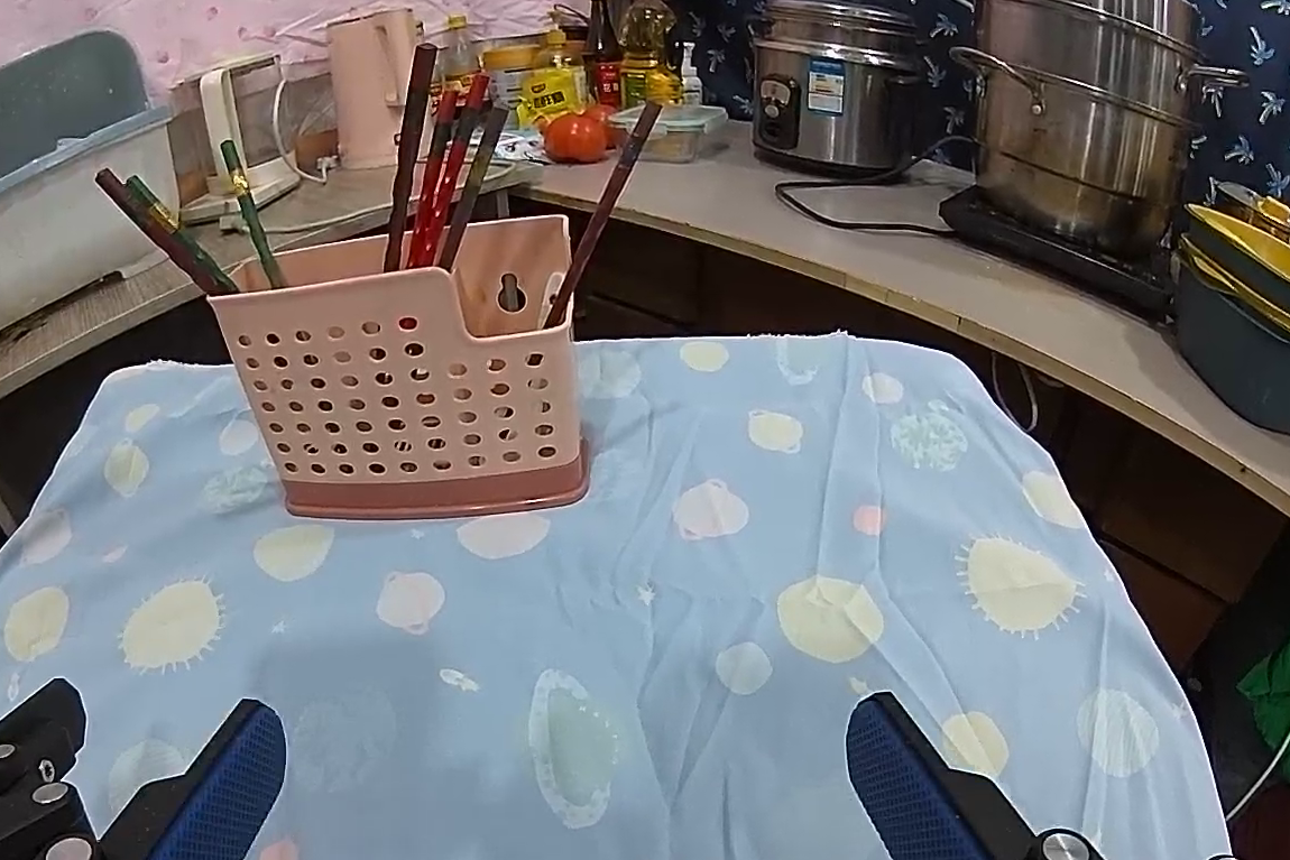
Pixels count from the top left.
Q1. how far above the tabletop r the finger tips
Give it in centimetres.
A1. The tips are 13.7 centimeters up.

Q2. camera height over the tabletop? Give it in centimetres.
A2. The camera is at 25.1 centimeters.

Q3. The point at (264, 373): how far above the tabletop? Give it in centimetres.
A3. It's 9.2 centimeters up.

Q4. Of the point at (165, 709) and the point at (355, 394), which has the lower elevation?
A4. The point at (165, 709) is lower.

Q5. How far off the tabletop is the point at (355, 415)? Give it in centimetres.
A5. It's 6.3 centimeters up.

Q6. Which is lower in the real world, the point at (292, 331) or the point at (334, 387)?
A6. It's the point at (334, 387).

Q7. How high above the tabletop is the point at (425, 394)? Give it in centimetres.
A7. It's 7.0 centimeters up.

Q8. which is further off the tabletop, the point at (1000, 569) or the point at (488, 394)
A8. The point at (488, 394) is higher.

